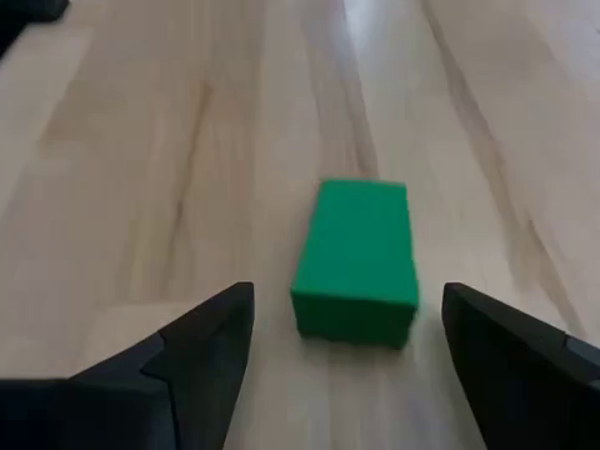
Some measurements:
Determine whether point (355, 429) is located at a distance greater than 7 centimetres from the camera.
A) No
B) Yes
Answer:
B
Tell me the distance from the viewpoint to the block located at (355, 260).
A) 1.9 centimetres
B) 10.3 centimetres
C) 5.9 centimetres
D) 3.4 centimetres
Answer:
B
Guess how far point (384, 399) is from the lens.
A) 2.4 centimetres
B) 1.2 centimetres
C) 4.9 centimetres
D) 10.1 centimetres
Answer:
D
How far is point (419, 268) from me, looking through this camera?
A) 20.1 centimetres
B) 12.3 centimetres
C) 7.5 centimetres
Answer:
B
